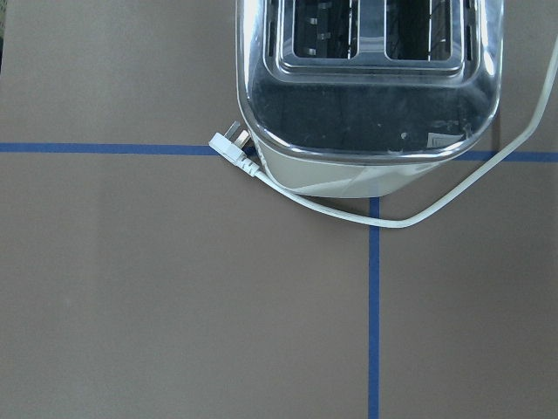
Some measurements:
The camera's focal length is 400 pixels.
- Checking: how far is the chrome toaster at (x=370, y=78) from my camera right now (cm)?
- It's about 22.3 centimetres away.
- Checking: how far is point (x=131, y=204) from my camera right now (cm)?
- It's about 40.6 centimetres away.
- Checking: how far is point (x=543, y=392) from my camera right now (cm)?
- It's about 37.7 centimetres away.
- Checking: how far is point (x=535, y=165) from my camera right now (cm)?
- It's about 39.7 centimetres away.
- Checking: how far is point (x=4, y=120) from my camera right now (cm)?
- It's about 41.8 centimetres away.
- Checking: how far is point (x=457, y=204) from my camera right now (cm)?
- It's about 39.6 centimetres away.
